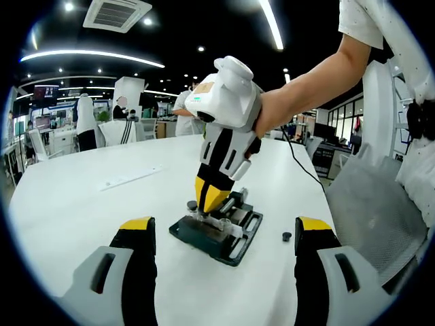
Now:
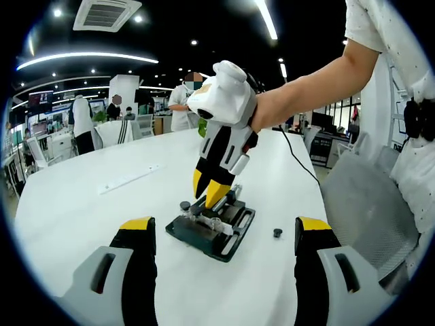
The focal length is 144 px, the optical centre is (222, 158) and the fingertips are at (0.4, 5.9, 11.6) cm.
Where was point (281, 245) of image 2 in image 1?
[289, 248]
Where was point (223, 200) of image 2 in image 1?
[230, 203]
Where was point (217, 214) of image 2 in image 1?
[225, 216]
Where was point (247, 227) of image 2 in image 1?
[255, 231]
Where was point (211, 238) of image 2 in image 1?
[219, 239]
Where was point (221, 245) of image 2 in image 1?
[229, 248]
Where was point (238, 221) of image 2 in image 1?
[246, 224]
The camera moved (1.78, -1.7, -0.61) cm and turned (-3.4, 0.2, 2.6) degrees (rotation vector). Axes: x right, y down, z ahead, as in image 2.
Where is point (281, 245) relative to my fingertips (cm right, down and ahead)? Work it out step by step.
Match in image 1: (289, 248)
Lens distortion: too large to triangulate
Depth by eye: about 22.7 cm
Right of the camera: about 11.7 cm
Down from the camera: about 17.0 cm
Offset = (right, down, depth) - fingertips = (11.7, 17.0, 22.7) - (0.4, 5.9, 11.6) = (11.3, 11.1, 11.1) cm
If I closed now, would that point be between the fingertips? no
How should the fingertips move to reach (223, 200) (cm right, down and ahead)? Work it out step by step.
Match in image 1: (230, 203)
Lens distortion: small
Corrected for the turn = (230, 203) rotated by (3.4, -0.2, -2.6) degrees = (231, 193)
Disparity in x = 231 - 223 = 8 px, too small to triangulate
Depth by eye: about 30.5 cm
Right of the camera: about 0.3 cm
Down from the camera: about 9.1 cm
Offset = (right, down, depth) - fingertips = (0.3, 9.1, 30.5) - (0.4, 5.9, 11.6) = (-0.1, 3.2, 18.9) cm
If I closed now, would that point be between the fingertips? no
